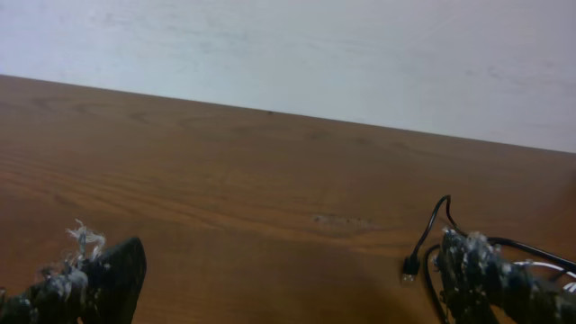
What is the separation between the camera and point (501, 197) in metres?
0.436

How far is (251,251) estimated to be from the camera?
1.011ft

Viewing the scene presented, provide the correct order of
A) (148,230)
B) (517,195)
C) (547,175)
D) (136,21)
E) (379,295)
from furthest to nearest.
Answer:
(136,21), (547,175), (517,195), (148,230), (379,295)

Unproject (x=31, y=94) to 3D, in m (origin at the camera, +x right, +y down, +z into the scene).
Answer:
(-0.508, -0.132, 0.580)

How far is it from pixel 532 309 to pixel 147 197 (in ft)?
1.231

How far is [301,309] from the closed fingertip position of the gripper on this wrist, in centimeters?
19.2

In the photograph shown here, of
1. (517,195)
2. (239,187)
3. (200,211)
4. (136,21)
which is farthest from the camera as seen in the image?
(136,21)

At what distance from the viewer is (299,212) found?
36.5cm

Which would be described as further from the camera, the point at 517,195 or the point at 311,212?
the point at 517,195

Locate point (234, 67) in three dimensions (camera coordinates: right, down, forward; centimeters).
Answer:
(-10.1, -18.7, 58.2)

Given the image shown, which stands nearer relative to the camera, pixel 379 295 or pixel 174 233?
pixel 379 295

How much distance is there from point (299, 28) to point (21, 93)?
57.0 centimetres

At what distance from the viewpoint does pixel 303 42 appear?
543 millimetres

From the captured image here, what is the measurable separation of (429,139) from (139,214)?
1.733 feet

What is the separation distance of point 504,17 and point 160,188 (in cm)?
61.0

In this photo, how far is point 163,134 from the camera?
1.633 feet

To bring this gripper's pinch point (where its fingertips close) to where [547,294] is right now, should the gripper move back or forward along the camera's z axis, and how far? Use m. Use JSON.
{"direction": "back", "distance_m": 0.033}

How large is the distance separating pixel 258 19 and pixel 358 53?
0.639 feet

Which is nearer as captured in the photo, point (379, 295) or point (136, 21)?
point (379, 295)

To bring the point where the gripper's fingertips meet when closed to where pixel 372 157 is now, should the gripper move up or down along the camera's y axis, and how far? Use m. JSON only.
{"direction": "up", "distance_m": 0.041}

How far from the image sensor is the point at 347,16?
1.683 ft

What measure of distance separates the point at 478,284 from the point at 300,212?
29.3cm

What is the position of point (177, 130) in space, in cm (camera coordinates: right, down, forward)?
(-19.0, -5.4, 51.5)

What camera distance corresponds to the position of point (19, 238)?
293 millimetres

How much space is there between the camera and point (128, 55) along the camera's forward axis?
59.6 centimetres

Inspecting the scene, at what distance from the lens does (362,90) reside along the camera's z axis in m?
0.576

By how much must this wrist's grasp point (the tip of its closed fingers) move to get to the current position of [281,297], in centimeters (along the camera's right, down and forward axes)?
(-0.3, 9.0, 17.2)
